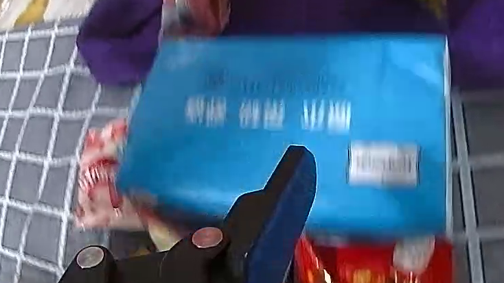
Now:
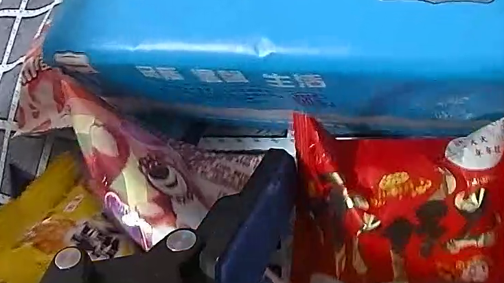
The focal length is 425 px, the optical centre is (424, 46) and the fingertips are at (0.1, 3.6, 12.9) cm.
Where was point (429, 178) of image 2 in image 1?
[383, 273]
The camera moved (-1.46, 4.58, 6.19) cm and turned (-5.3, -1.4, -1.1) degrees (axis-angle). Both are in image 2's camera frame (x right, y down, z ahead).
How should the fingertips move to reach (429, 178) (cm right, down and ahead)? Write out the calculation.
Match in image 1: (383, 273)
Lens distortion: too large to triangulate
Depth ≈ 9.7 cm
Right of the camera = (x − centre x) × depth ÷ focal length = (429 − 424) × 9.7 ÷ 425 = 0.1 cm
Down from the camera = (y − centre y) × depth ÷ focal length = (178 − 46) × 9.7 ÷ 425 = 3.0 cm
From the fingertips = (right, down, depth) − fingertips = (0.1, 3.0, 9.7) − (0.1, 3.6, 12.9) = (0.0, -0.6, -3.2) cm
Would the fingertips close on that exact spot? maybe
